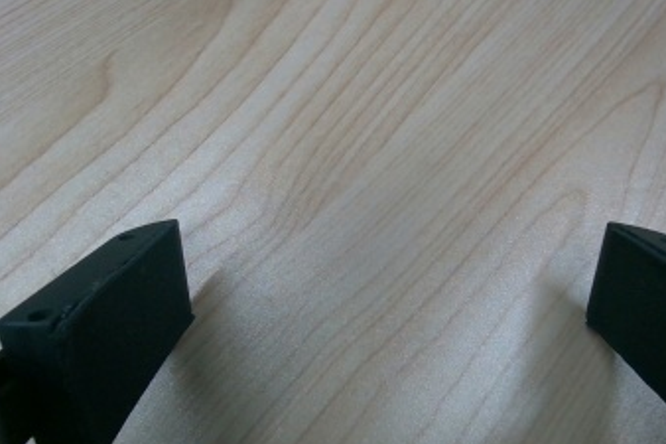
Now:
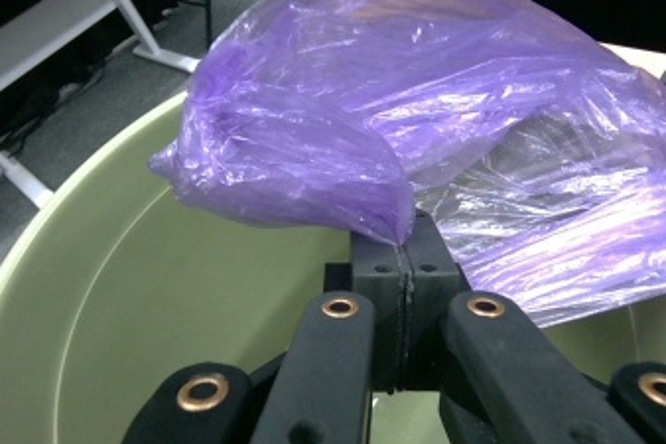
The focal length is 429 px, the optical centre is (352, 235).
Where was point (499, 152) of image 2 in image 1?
out of view
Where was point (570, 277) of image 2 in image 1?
out of view
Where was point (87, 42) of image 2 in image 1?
out of view
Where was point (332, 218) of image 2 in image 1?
out of view
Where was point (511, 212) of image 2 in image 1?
out of view
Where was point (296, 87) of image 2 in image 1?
out of view
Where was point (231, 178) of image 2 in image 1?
out of view
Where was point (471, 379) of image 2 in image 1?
on the gripper
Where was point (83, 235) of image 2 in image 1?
out of view
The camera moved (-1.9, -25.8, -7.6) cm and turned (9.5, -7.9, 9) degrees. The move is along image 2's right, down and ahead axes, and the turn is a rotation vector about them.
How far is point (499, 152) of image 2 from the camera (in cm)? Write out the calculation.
Same point in image 1: out of view, so can't triangulate
Depth ≈ 11.6 cm
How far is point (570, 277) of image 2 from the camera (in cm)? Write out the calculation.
Same point in image 1: out of view, so can't triangulate
Depth ≈ 9.7 cm
